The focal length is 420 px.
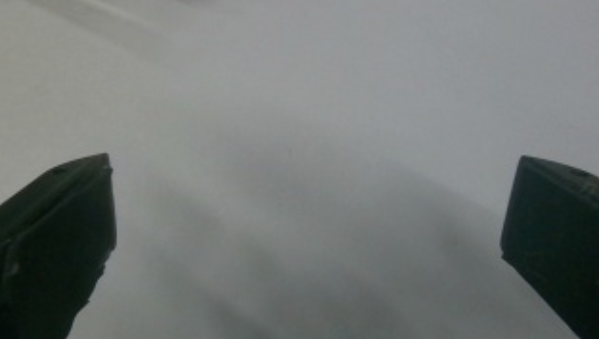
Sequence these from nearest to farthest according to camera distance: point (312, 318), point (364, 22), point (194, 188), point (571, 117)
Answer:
point (312, 318), point (194, 188), point (571, 117), point (364, 22)

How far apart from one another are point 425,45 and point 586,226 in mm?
129

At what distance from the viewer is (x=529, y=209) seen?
8.7cm

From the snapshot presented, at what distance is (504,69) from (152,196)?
5.97 inches

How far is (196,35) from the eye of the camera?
7.34 inches

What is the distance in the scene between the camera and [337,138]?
159 mm

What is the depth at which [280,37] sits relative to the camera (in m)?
0.187

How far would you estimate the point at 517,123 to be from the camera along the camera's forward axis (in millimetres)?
166

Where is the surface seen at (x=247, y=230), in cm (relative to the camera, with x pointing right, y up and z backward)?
(-1.8, -2.0, -13.9)

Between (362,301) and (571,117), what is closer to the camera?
(362,301)

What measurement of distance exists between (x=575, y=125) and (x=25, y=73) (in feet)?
0.745

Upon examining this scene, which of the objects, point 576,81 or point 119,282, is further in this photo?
point 576,81

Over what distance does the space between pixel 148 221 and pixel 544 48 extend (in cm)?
18.0

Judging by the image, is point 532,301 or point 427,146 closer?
point 532,301

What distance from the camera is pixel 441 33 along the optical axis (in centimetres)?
19.1

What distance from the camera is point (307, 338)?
0.404 feet

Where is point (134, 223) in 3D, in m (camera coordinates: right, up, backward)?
(-0.056, -0.018, -0.139)

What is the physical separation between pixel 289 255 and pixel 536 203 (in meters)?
0.074

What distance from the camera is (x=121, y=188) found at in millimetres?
146

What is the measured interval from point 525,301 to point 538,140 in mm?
63

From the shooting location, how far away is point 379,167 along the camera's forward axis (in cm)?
15.4

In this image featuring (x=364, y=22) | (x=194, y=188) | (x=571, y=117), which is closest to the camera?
(x=194, y=188)

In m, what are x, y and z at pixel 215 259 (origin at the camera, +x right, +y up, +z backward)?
(-0.027, -0.029, -0.134)
